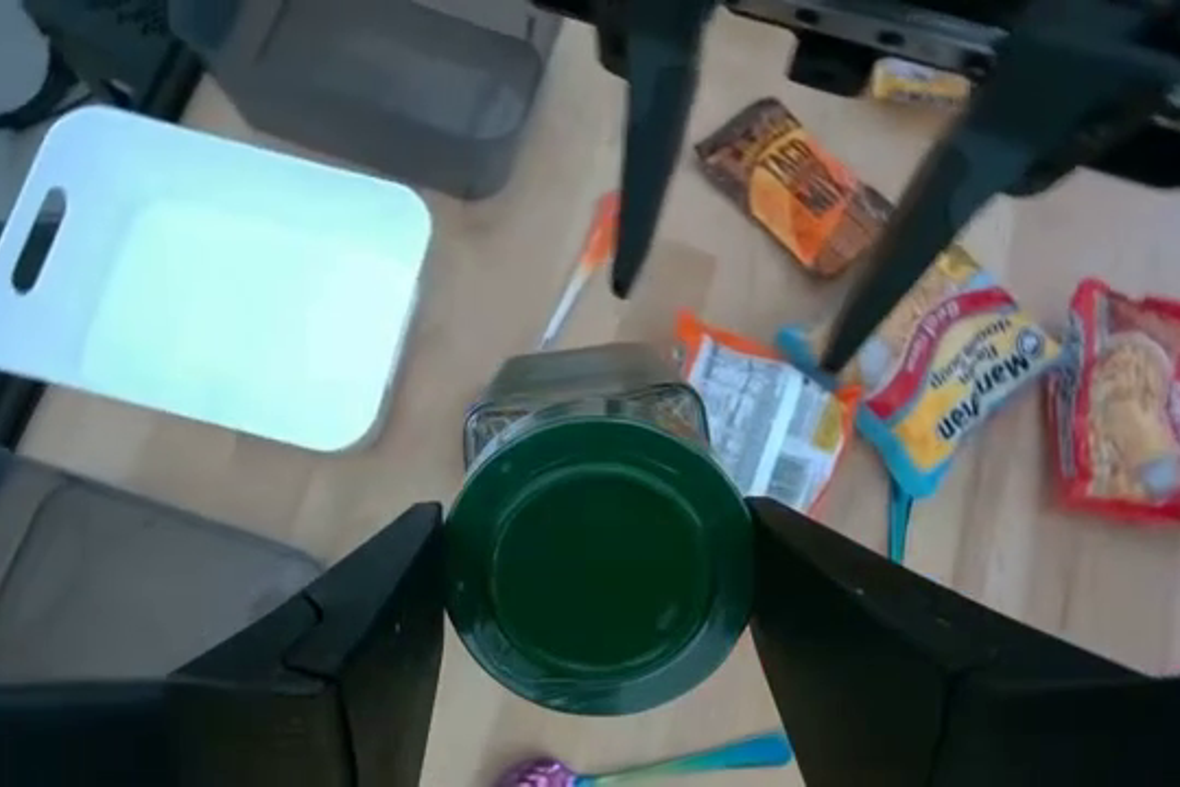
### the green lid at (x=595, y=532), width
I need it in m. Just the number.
0.040

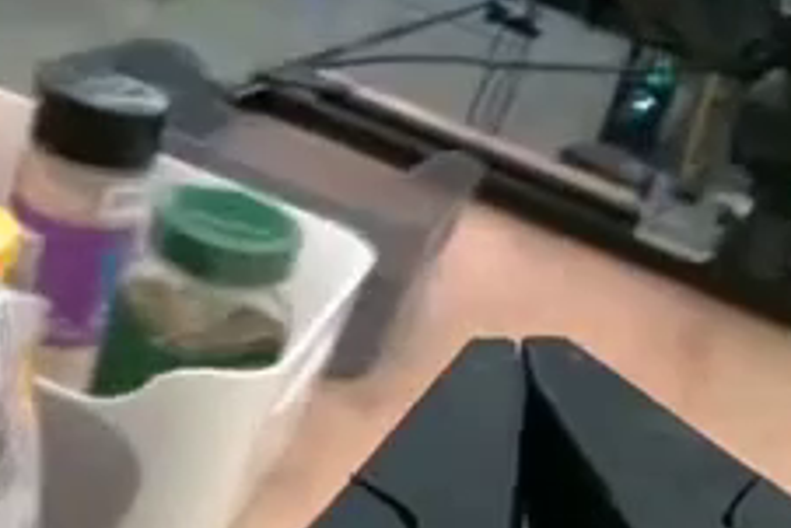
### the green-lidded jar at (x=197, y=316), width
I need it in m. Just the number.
0.047

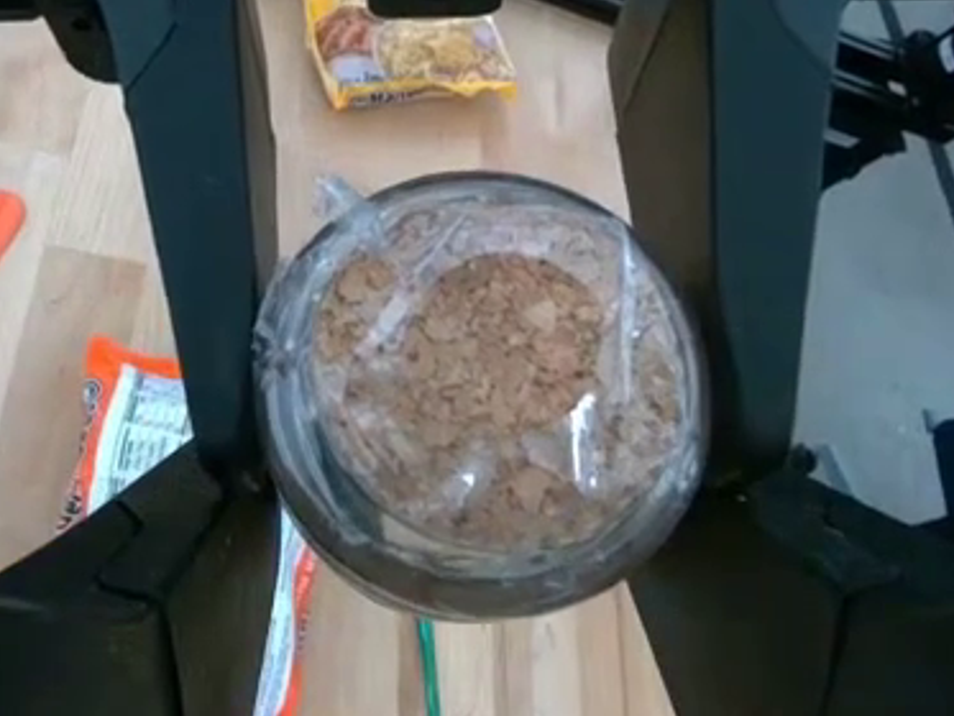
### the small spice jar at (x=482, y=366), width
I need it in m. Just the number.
0.036

